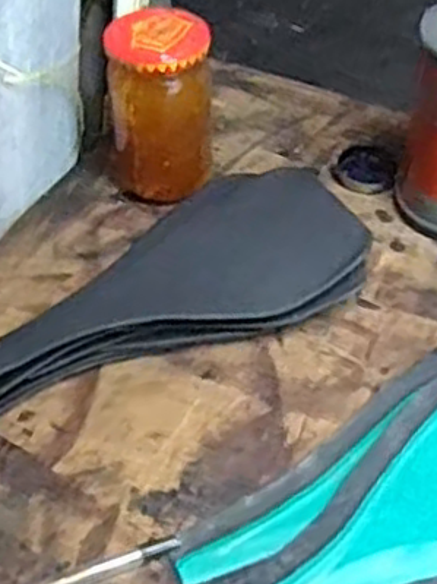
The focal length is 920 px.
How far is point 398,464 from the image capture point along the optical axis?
16.93 inches

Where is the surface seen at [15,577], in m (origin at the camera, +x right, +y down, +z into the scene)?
(-0.089, 0.124, 0.411)

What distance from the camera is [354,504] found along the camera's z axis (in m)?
0.421

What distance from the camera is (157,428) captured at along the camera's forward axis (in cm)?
46.4

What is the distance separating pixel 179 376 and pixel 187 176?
0.471 feet

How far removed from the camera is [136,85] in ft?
1.699

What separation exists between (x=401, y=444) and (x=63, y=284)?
214 mm

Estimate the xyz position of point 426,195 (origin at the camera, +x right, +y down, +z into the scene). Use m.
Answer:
(0.122, -0.057, 0.536)

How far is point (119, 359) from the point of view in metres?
0.488

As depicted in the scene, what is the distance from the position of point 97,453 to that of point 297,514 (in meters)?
0.102

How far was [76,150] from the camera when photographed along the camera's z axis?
61.2 cm

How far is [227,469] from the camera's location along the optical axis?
1.466 feet

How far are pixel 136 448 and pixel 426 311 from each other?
0.179 m

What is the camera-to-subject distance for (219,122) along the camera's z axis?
2.101ft

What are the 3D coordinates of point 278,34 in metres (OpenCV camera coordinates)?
(0.048, -0.206, 0.721)

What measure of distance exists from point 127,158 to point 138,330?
0.431 feet

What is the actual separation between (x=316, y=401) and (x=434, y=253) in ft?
0.426

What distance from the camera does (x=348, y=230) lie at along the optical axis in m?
0.499
